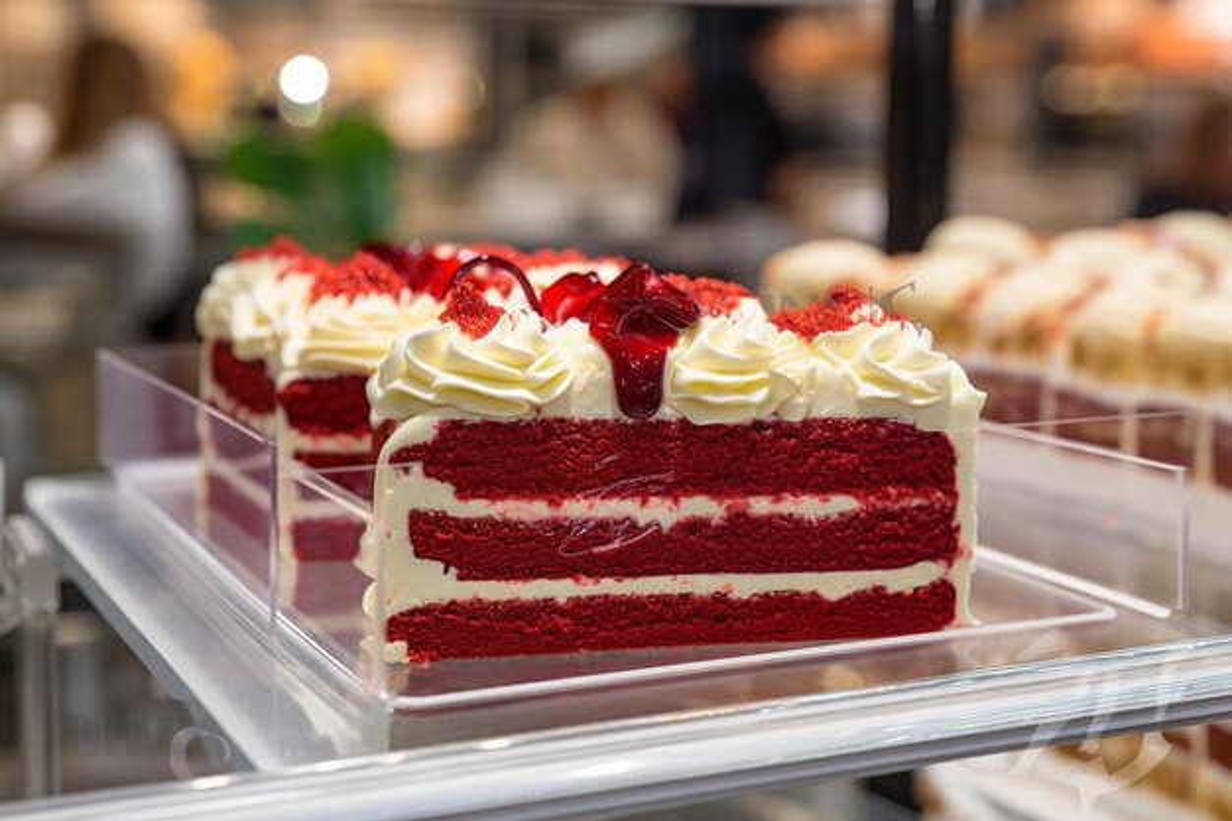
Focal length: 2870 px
- closer one (the blurred cake in background seen at (x=823, y=272), the red cake layer seen at (x=662, y=623)): red cake layer
- camera depth of the slice of red velvet cake seen at (x=670, y=473) (inches): 23.1
- the white cream frosting layer seen at (x=693, y=373) camera distance (inches): 22.8
